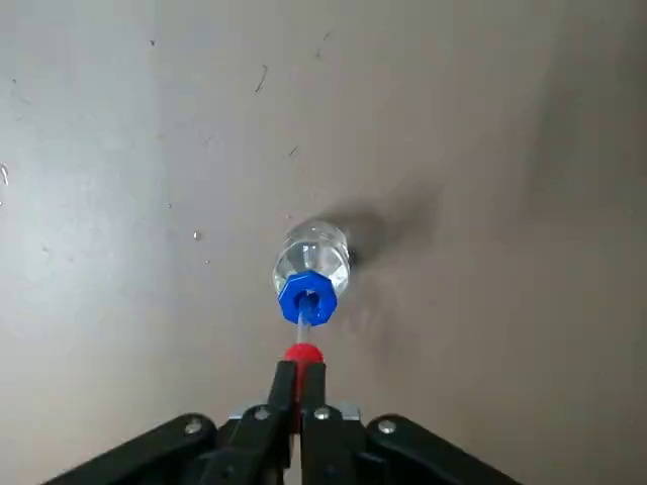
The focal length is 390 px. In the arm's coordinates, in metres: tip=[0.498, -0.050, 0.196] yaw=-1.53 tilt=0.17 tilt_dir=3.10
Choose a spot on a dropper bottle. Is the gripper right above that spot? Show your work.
Dropper bottle: at (311, 271)
Where the gripper would land: (313, 291)
Error right in the picture ≈ -0.002 m
Error up in the picture ≈ 0.011 m
Picture right, in the arm's axes = (cos(yaw), sin(yaw)) = (cos(-1.53), sin(-1.53)) = (0.041, -0.999)
Picture up, in the arm's axes = (-sin(yaw), cos(yaw)) = (0.999, 0.041)
Move = error right × picture right + error up × picture up = -0.002 × (0.041, -0.999) + 0.011 × (0.999, 0.041) = (0.011, 0.002) m
New position = tip + move = (0.498, -0.050) + (0.011, 0.002) = (0.509, -0.048) m
Length of the move = √(0.011² + 0.002²) = 0.011 m
Lined up (within 0.02 m)? 0.011 < 0.02, so yes
